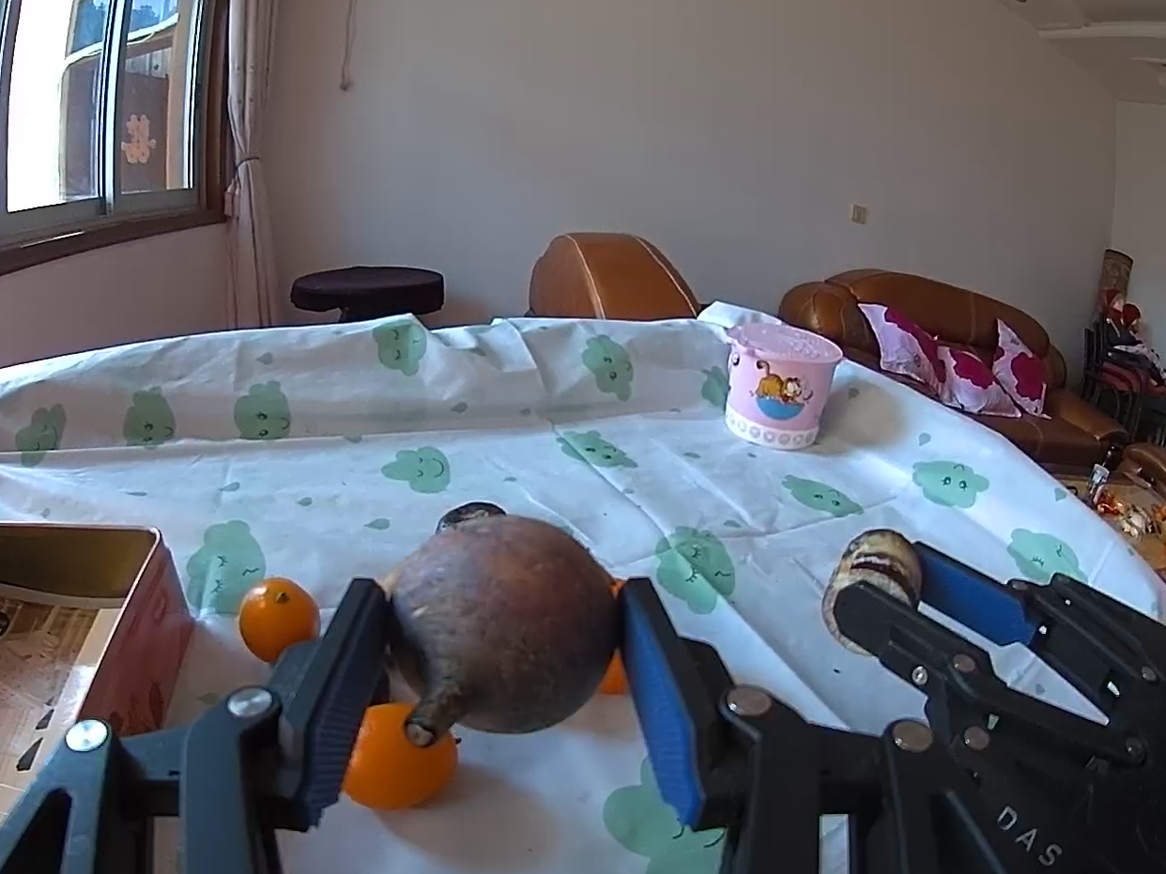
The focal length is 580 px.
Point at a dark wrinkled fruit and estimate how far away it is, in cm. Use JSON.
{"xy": [508, 619], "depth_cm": 10.1}
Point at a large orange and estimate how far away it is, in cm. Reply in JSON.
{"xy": [279, 615], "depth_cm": 19.6}
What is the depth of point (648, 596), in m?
0.11
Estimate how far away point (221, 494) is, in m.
0.32
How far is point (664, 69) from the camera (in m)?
2.07
